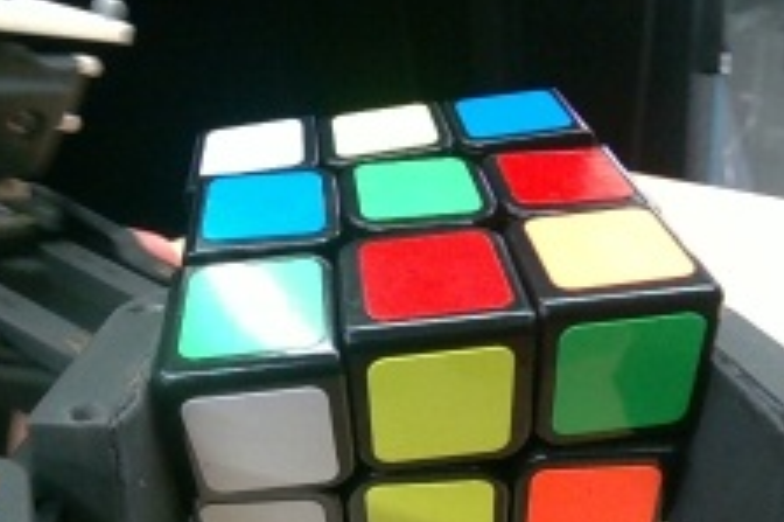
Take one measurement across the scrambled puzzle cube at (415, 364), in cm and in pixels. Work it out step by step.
True span ~ 5.7 cm
Edges: (162, 352), (701, 379)
Span in the image = sqrt((701 - 162)**2 + (379 - 352)**2) = 540 px
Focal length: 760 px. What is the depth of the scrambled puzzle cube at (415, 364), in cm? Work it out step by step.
Distance = focal length * true span / span in the image = 760 * 5.7 / 540 = 8.0 cm
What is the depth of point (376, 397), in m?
0.08
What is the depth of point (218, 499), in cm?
8.7
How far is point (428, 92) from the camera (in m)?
1.55
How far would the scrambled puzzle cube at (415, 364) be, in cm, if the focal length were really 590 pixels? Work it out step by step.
Distance = focal length * true span / span in the image = 590 * 5.7 / 540 = 6.2 cm
